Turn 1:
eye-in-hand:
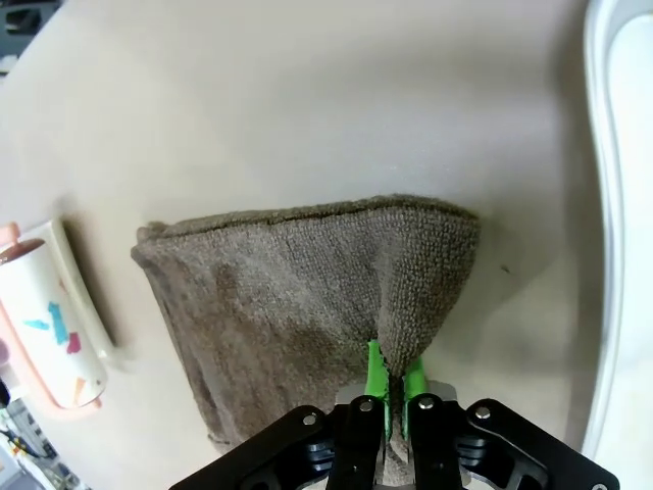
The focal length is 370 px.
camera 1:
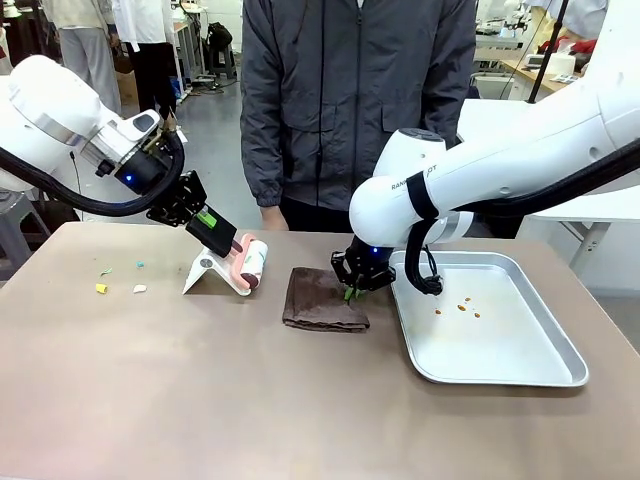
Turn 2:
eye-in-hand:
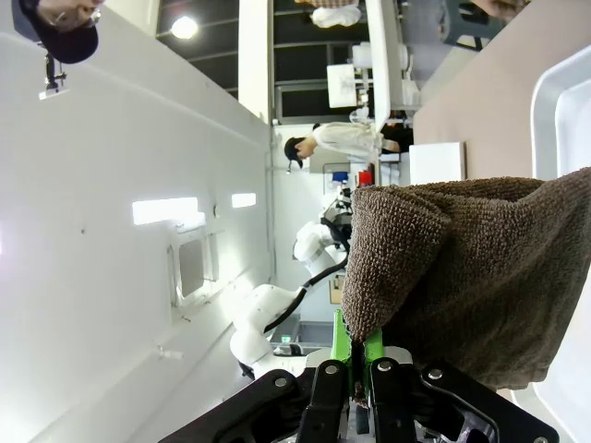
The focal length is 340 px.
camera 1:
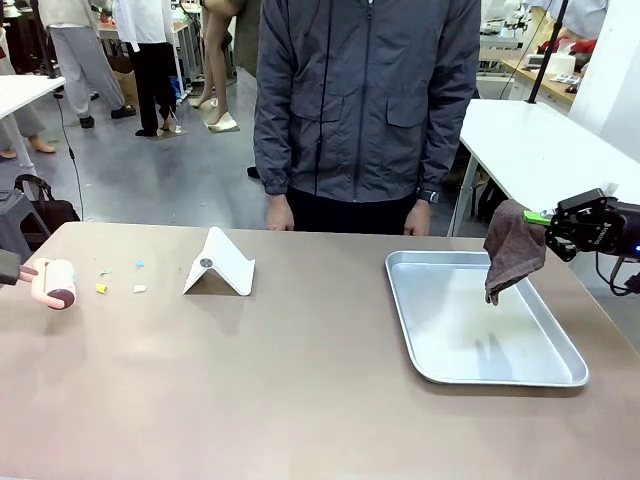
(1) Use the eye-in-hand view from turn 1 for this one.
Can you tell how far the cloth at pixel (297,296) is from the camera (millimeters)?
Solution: Roughly 154 mm.
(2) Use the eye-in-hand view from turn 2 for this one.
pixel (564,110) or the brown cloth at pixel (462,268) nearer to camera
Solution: The brown cloth at pixel (462,268).
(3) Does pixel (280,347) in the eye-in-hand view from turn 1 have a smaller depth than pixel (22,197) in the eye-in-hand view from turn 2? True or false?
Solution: True.
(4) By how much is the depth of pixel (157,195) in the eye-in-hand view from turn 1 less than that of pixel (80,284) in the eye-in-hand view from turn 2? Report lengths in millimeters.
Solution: 1492 mm.
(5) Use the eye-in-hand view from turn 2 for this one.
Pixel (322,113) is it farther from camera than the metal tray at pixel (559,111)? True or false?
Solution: True.
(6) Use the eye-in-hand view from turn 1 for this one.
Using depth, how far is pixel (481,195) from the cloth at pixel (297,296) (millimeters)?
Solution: Roughly 83 mm.
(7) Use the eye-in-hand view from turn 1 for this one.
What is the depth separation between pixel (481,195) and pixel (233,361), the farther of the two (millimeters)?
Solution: Roughly 63 mm.
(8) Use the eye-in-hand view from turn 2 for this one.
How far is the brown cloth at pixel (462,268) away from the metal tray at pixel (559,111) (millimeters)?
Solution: Roughly 280 mm.
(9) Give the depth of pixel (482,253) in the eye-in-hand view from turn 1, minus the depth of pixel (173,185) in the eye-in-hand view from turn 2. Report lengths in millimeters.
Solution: -2638 mm.
